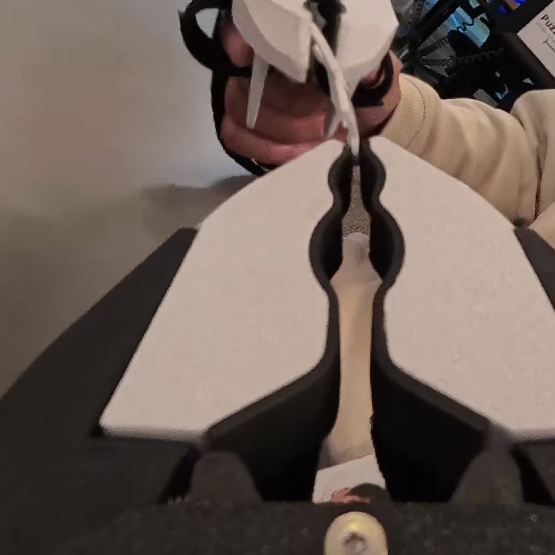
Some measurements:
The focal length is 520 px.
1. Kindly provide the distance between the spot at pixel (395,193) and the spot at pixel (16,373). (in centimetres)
14.9 centimetres
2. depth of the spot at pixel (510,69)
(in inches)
106.7 inches
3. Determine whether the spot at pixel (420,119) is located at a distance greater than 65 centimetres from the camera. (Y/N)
N
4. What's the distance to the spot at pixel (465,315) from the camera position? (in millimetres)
76 millimetres
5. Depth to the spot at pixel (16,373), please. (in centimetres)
19.6 centimetres
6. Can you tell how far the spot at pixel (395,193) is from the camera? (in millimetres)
100 millimetres
